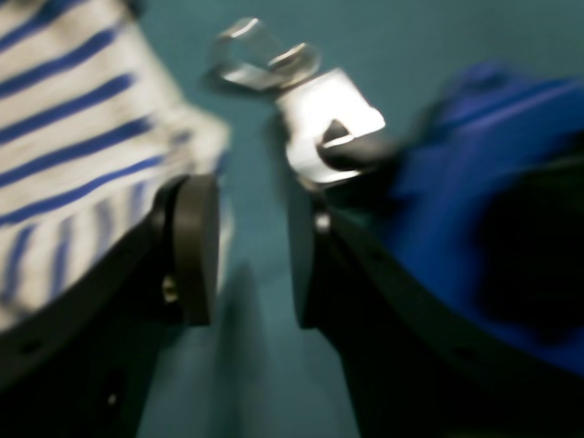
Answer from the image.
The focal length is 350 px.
- Let me know the depth of the shiny metal clip at (300,98). (Unit: inches) Leave out the unit.
= 5.6
- For my depth test, please say which of point (303,414) and point (75,129) is the farther object.
= point (303,414)
- what is distance of point (304,372) to the camera
(Unit: inches) Leave out the unit.
= 6.5
- Check: point (257,128) nearer than 9 inches to camera? Reply YES or NO.
= YES.
- please estimate depth for point (264,306)
(Unit: inches) Leave out the unit.
= 6.3
- Work out how far point (90,308) is from the camera's viewpoint. (Unit: inches) Leave out the unit.
= 2.4
